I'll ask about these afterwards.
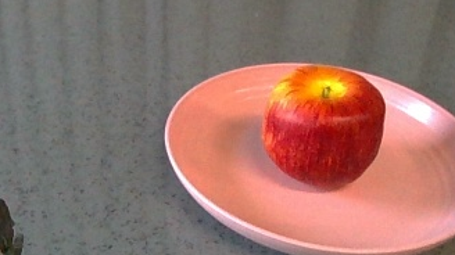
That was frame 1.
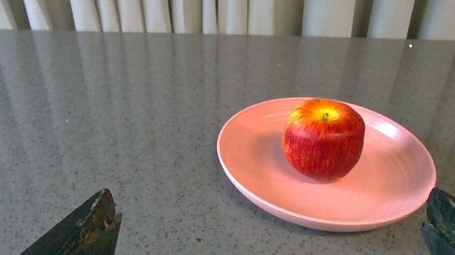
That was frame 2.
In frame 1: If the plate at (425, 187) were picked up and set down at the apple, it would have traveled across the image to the left.
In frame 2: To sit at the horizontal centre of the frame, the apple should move left.
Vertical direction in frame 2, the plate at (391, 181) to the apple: up.
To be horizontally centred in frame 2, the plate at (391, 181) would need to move left.
